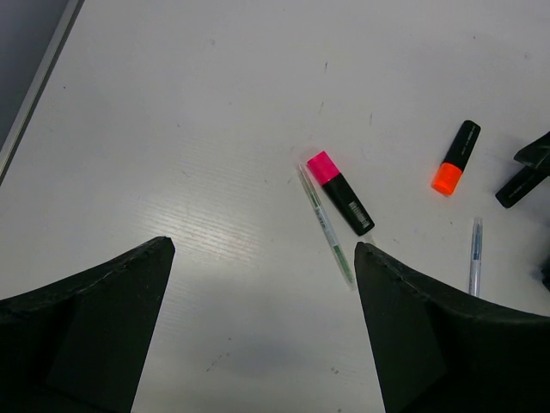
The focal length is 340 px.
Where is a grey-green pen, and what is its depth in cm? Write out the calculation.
Pixel: (326, 225)
Edges: (299, 165), (353, 286)
Apparent size = sqrt((353 - 299)^2 + (286 - 165)^2) = 133 px
Real size: about 14.9 cm
Depth = focal length * real size / apparent size = 340 * 14.9 / 133 = 38.1 cm
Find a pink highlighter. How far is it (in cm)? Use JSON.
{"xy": [341, 192], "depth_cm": 37.7}
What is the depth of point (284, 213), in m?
0.38
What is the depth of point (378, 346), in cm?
11.4
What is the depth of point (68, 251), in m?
0.34
